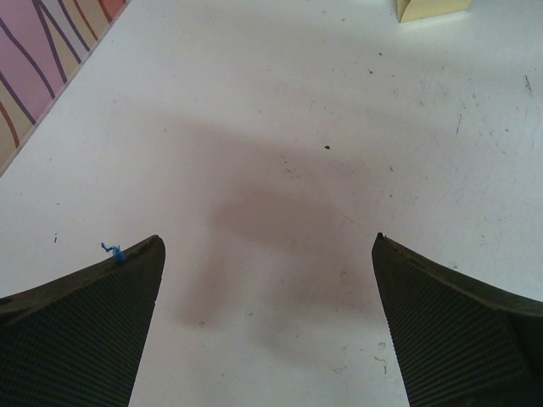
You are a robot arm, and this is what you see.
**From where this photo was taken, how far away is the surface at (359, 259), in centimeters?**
I'd say 18.7 centimeters.

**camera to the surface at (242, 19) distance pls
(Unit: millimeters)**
Roughly 259 millimeters from the viewpoint.

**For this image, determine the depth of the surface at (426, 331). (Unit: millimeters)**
Close to 99 millimeters.

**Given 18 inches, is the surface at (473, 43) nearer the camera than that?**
yes

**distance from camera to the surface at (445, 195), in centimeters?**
Depth: 19.6 centimeters.

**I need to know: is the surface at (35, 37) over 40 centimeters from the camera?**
no

